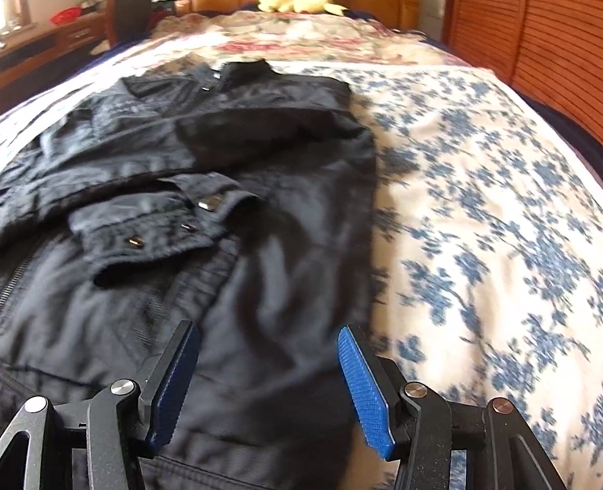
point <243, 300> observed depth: 7 in
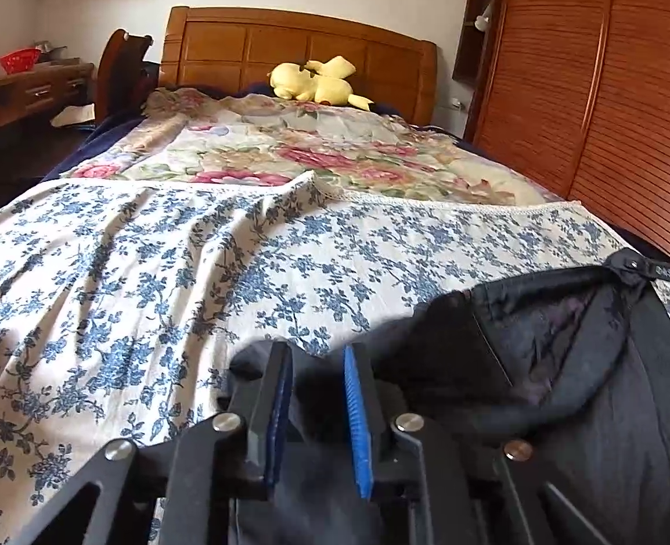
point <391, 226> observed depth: 24 in
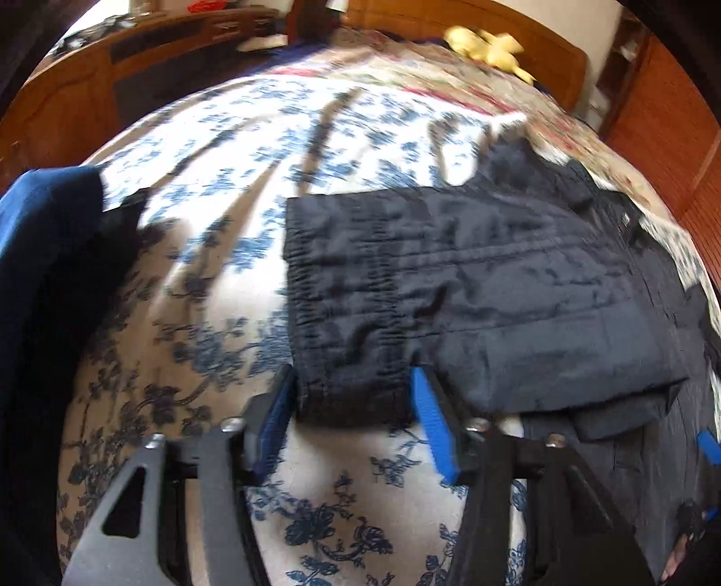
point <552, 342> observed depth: 4 in
